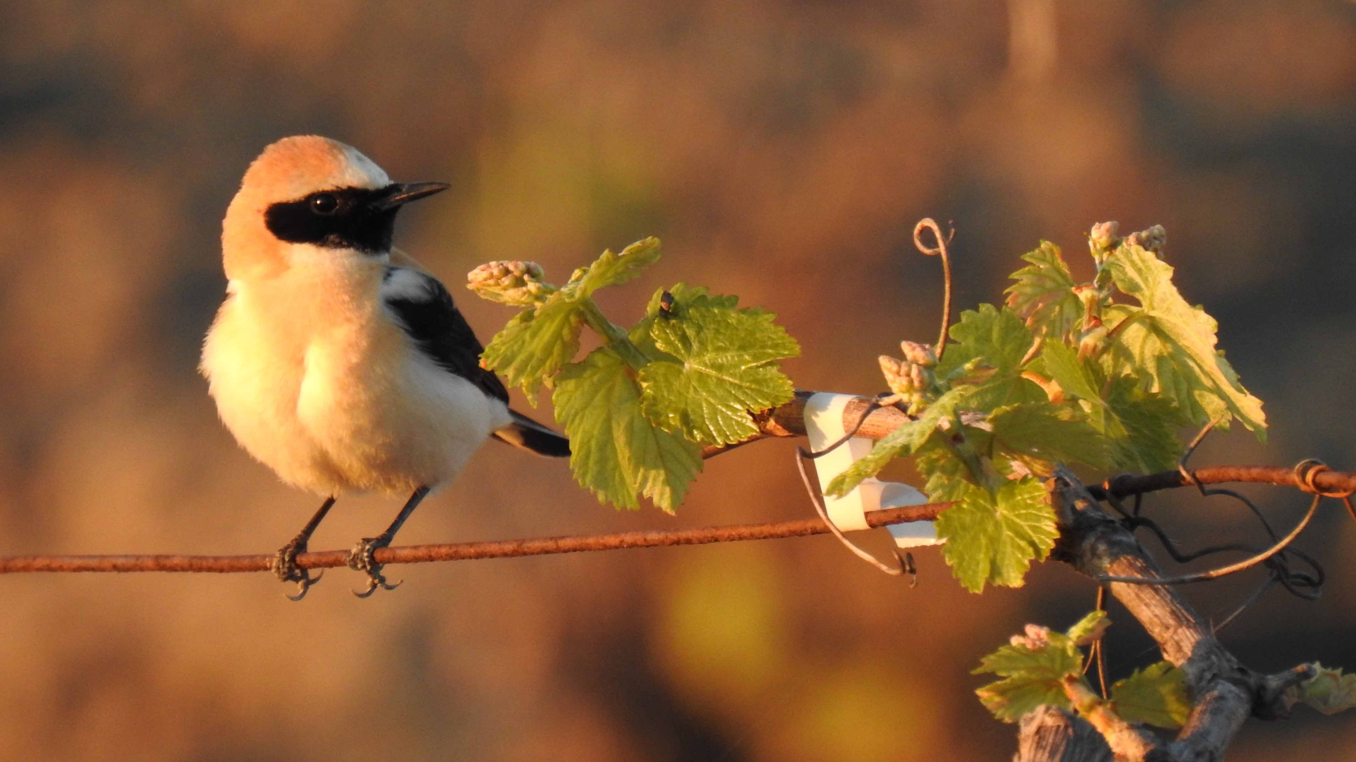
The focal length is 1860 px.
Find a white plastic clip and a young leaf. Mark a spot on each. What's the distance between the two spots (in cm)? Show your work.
White plastic clip: pixel (870, 487), depth ~ 41.8 cm
Young leaf: pixel (1177, 343), depth ~ 41.5 cm
Offset in the image plane ~ 7.5 cm
Depth offset = 41.8 - 41.5 = 0.3 cm
Straight-line distance = sqrt(offset in the image plane**2 + depth offset**2) = sqrt(7.5**2 + 0.3**2) = 7.5 cm
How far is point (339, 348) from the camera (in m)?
0.617
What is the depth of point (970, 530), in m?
0.386
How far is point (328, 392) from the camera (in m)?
0.615
